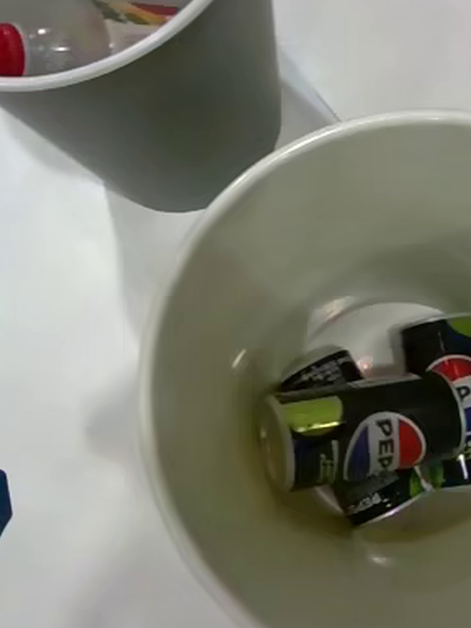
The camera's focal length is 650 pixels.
How far is the can located at 372,435 from me, looking through this camera, in cm? Number only. 34.3
What distance is the gray bin located at 156,118 from the camera at, in cm? Number only. 34.4
Quick sanity check: the plastic bottle located at 59,38 more than 17 cm out from the camera? Yes
